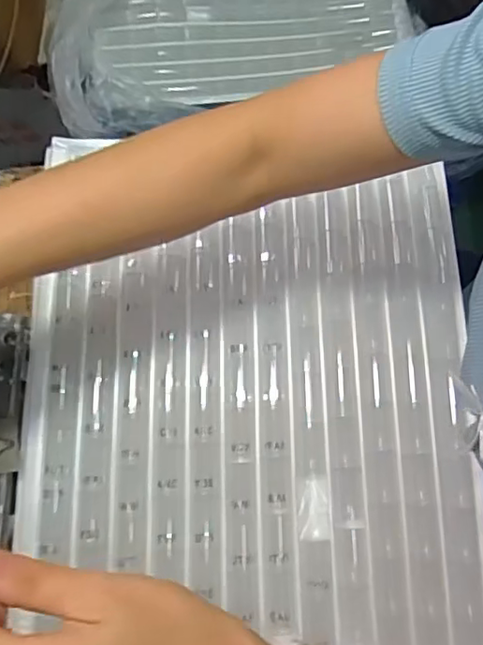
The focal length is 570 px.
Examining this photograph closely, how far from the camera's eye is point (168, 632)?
0.788 ft

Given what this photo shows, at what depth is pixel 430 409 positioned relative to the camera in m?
0.427

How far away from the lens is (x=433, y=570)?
0.399m

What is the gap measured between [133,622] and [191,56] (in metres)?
0.756

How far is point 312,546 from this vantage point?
1.360 feet

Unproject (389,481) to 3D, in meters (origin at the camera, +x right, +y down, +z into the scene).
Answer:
(0.113, 0.119, 0.419)

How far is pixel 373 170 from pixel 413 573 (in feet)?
0.937

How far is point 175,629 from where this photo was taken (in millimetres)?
242

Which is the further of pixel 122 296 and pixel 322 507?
pixel 122 296

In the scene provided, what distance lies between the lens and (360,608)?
0.399m

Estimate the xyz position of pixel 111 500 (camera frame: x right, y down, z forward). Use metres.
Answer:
(-0.092, 0.129, 0.432)

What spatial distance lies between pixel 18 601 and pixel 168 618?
58 mm

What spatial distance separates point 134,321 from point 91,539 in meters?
0.163

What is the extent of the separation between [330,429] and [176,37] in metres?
0.634

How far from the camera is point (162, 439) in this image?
0.440 m

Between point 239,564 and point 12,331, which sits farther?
point 12,331

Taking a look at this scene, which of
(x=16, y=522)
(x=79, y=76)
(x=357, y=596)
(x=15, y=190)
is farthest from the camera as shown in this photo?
(x=79, y=76)

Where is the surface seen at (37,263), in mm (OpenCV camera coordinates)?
(-102, -30, 305)

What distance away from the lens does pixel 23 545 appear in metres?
0.432

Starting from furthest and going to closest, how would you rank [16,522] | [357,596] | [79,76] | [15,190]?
[79,76] → [16,522] → [357,596] → [15,190]

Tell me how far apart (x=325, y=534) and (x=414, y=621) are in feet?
0.275

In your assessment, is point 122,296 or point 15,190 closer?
point 15,190

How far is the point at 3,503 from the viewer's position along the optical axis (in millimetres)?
434
